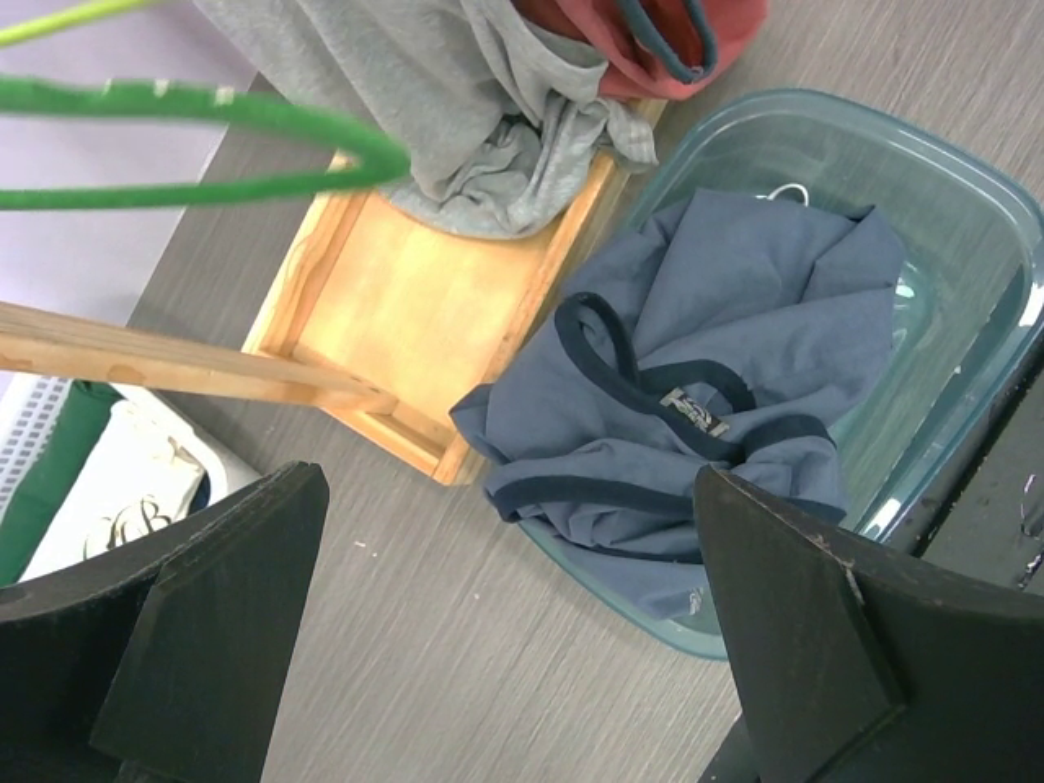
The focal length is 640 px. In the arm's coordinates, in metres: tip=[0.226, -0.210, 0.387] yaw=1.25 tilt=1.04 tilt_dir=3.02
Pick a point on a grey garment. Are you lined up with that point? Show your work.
Grey garment: pixel (441, 98)
Going straight down, the gripper lands at: (648, 476)
Gap right in the picture ≈ -0.122 m
Gap up in the picture ≈ 0.249 m
Picture right, in the arm's axes = (cos(yaw), sin(yaw)) = (cos(1.25), sin(1.25)) = (0.315, 0.949)
Picture up, in the arm's axes = (-sin(yaw), cos(yaw)) = (-0.949, 0.315)
Move = gap right × picture right + gap up × picture up = -0.122 × (0.315, 0.949) + 0.249 × (-0.949, 0.315) = (-0.275, -0.037) m
New position = tip + move = (0.226, -0.210) + (-0.275, -0.037) = (-0.049, -0.247) m
Distance to move = √((-0.275)² + (-0.037)²) = 0.277 m
Lined up (within 0.02 m)? 0.277 ≥ 0.02, so no
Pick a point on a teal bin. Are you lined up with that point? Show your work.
Teal bin: pixel (979, 180)
Going straight down, the gripper lands at: (648, 476)
Gap right in the picture ≈ 0.202 m
Gap up in the picture ≈ 0.178 m
Picture right, in the arm's axes = (cos(yaw), sin(yaw)) = (cos(1.25), sin(1.25)) = (0.315, 0.949)
Picture up, in the arm's axes = (-sin(yaw), cos(yaw)) = (-0.949, 0.315)
Move = gap right × picture right + gap up × picture up = 0.202 × (0.315, 0.949) + 0.178 × (-0.949, 0.315) = (-0.105, 0.248) m
New position = tip + move = (0.226, -0.210) + (-0.105, 0.248) = (0.121, 0.038) m
Distance to move = √((-0.105)² + 0.248²) = 0.269 m
Lined up (within 0.02 m)? 0.269 ≥ 0.02, so no
